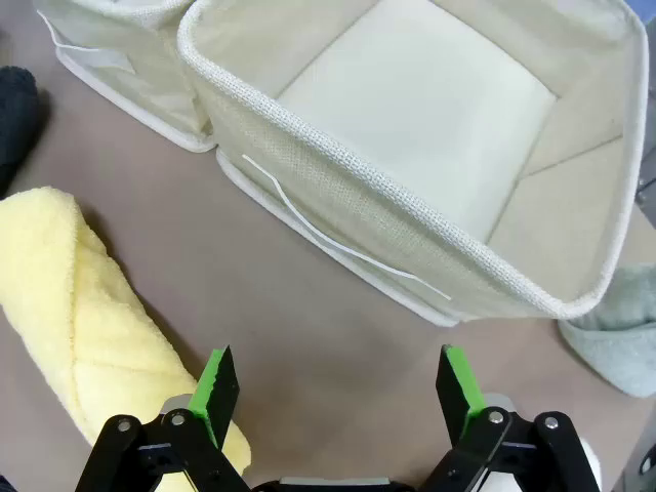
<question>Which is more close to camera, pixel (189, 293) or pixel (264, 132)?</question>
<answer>Pixel (264, 132)</answer>
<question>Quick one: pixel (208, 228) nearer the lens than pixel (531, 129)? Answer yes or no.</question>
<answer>Yes</answer>
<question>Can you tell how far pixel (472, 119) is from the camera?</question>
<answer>About 11.5 inches</answer>
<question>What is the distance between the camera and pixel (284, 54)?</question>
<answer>About 9.0 inches</answer>
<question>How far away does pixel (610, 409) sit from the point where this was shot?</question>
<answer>About 10.8 inches</answer>
